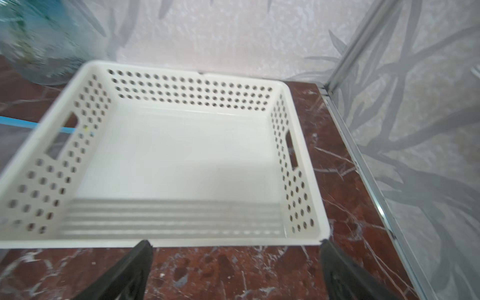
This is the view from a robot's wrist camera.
In the direction the gripper is pointing, how far off is the white perforated basket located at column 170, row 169? Use cm. No need to be exact. Write numbers in words. seventeen centimetres
Sideways distance, fingertips to the white perforated basket? Use cm. No need to be exact. Write numbers in words. left: eleven centimetres
